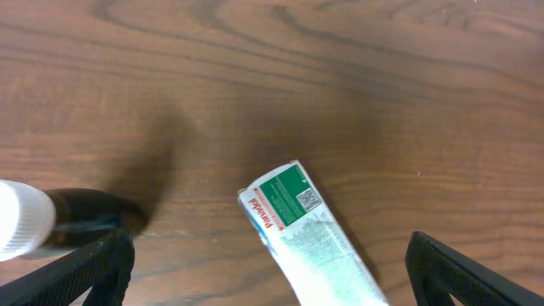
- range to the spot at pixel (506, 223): 24 centimetres
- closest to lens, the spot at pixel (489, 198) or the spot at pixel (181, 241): the spot at pixel (181, 241)
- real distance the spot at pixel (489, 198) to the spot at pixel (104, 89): 35 centimetres
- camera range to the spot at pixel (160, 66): 24 centimetres
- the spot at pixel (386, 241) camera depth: 22 centimetres
